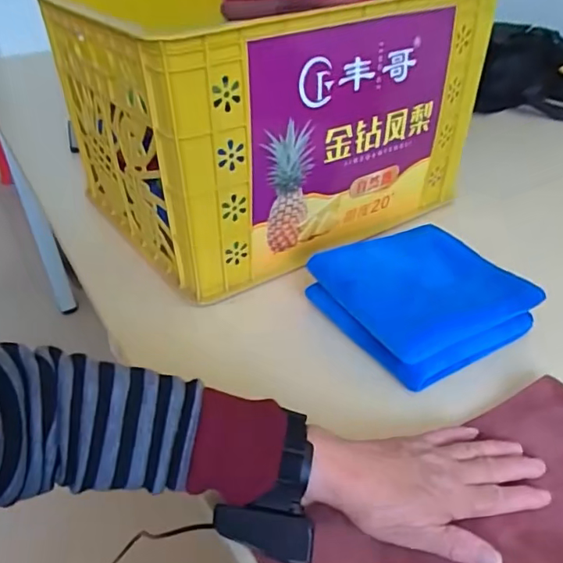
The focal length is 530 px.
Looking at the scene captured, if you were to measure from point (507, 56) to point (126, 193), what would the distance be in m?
0.973

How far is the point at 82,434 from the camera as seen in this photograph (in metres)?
0.328

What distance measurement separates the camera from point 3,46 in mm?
1953

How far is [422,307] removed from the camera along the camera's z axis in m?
0.513

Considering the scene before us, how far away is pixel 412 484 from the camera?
1.224ft

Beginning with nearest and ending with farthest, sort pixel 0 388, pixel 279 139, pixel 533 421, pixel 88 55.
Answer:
1. pixel 0 388
2. pixel 533 421
3. pixel 279 139
4. pixel 88 55

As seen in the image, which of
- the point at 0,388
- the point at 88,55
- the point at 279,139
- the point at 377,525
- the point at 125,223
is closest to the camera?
the point at 0,388

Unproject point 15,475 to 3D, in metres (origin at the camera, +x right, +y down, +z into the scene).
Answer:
(-0.159, 0.116, 0.307)

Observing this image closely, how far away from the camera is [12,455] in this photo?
30.3 cm

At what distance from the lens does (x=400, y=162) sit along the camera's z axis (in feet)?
2.333

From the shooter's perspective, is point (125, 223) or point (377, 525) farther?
point (125, 223)

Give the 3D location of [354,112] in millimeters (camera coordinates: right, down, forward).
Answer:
(82, -192, 610)

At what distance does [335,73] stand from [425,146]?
8.62 inches

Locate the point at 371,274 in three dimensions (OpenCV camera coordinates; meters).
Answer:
(0.092, -0.007, 0.546)

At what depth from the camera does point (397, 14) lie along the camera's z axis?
0.602 m

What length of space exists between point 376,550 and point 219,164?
37.6 centimetres

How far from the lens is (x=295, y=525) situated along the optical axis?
35.0cm

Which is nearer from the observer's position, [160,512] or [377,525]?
[377,525]

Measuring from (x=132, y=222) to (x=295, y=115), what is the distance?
0.291m

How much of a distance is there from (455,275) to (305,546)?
312 mm

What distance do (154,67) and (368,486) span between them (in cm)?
38.9

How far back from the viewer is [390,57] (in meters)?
0.614

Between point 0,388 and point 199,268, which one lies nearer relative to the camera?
point 0,388
